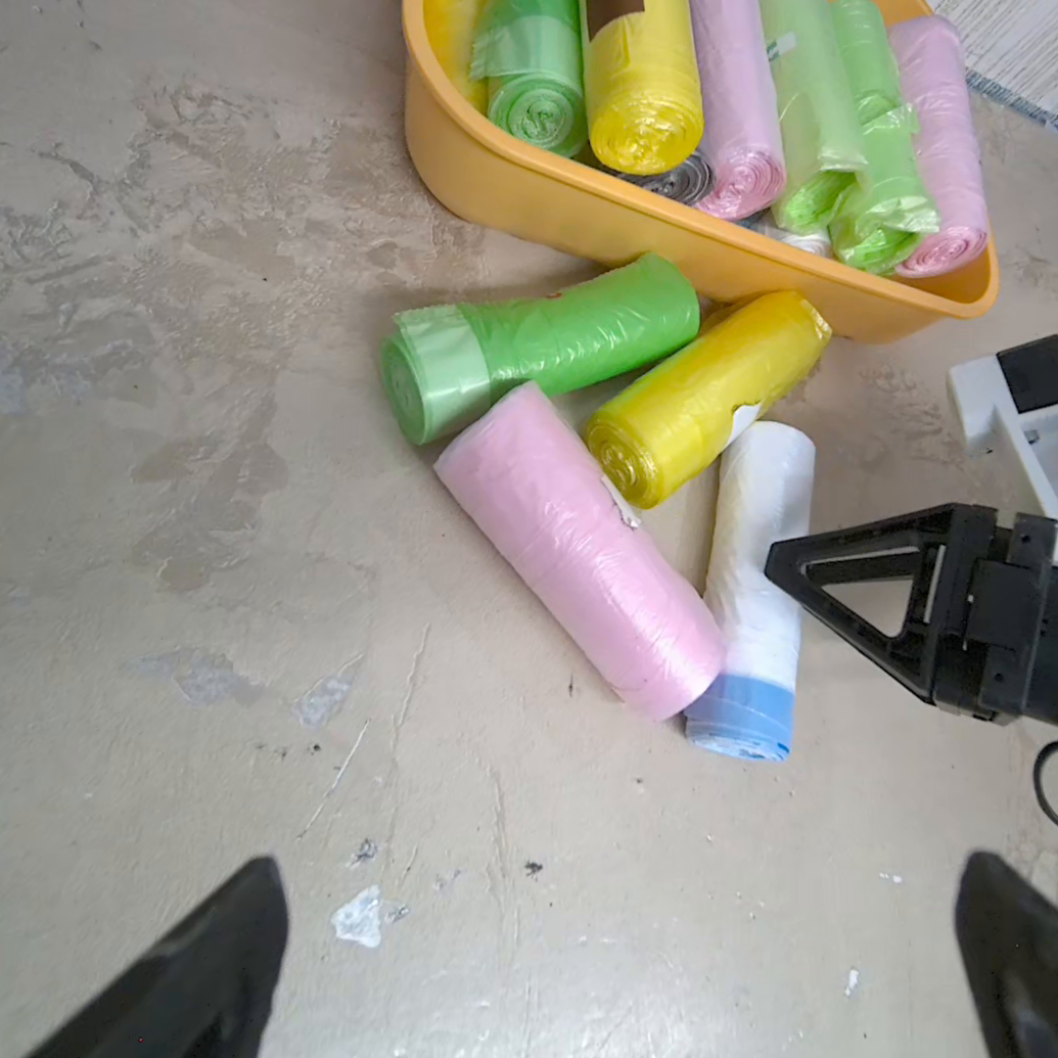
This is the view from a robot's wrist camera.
**I need the width of the pink roll at (518,470). Answer in a sentence.**
A gripper closing on the pink roll at (518,470) needs an opening of about 4.8 cm.

**How far away from the viewer does the green plastic roll at (464,351) sit? Answer in a sentence.**
The distance from the camera to the green plastic roll at (464,351) comes out to 26.4 cm.

**How long would the pink roll at (518,470) be if I held it up to a ruler? Answer in a sentence.**
The overall length of the pink roll at (518,470) works out to 13.2 cm.

